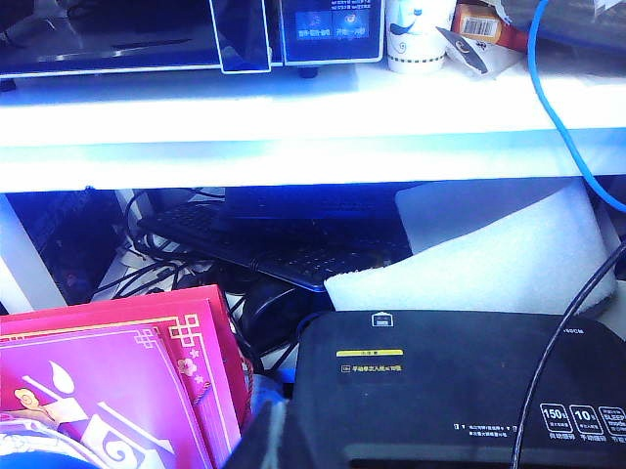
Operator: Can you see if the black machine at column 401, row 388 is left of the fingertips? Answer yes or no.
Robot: no
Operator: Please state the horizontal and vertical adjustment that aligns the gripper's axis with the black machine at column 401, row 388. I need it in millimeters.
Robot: right 80 mm, down 250 mm
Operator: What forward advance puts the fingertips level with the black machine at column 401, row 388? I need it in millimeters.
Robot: 210 mm
